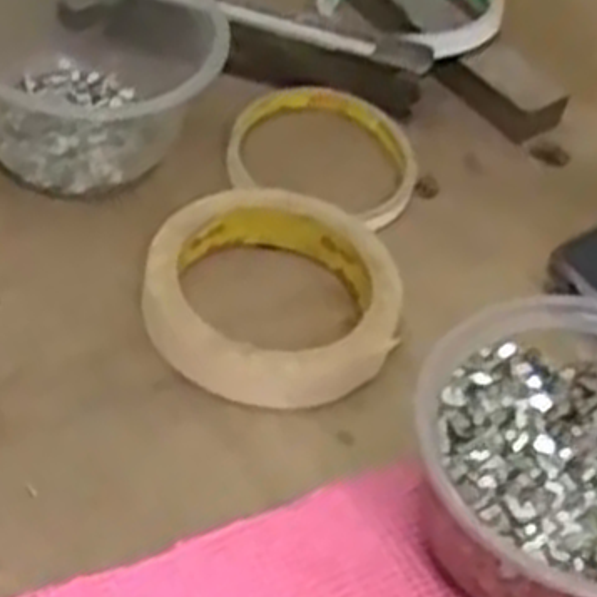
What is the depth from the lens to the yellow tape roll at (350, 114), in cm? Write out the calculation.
Edges: (232, 124), (417, 182)
Real size across the line of sight ≈ 8.6 cm
Apparent size = sqrt((417 - 232)^2 + (182 - 124)^2) = 194 px
Focal length ≈ 1330 px
Depth = focal length * real size / apparent size = 1330 * 8.6 / 194 = 59.0 cm
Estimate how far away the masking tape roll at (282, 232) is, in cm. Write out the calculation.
Edges: (142, 298), (403, 298)
Real size across the line of sight ≈ 10.2 cm
Apparent size = 403 - 142 = 261 px
Depth = focal length * real size / apparent size = 1330 * 10.2 / 261 = 52.0 cm
